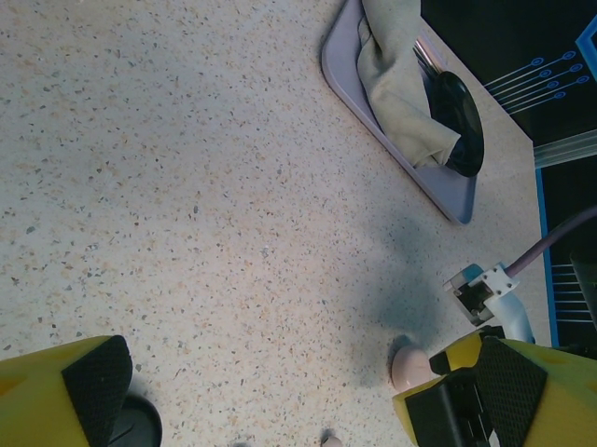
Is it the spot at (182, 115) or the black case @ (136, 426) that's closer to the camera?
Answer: black case @ (136, 426)
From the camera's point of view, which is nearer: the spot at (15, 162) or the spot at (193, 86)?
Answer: spot at (15, 162)
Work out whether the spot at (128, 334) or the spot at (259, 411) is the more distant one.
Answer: spot at (259, 411)
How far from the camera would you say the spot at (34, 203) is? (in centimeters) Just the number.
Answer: 19.3
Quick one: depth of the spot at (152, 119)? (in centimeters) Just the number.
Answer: 24.4
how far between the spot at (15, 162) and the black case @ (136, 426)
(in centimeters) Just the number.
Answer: 15.4
